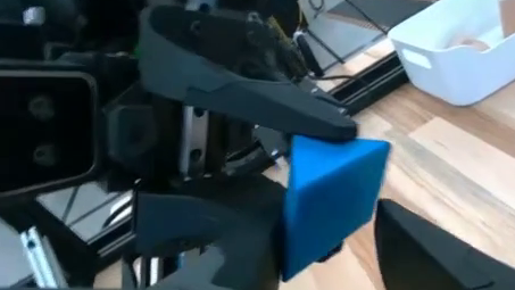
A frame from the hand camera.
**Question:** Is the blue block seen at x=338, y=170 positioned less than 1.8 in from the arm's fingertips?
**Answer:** yes

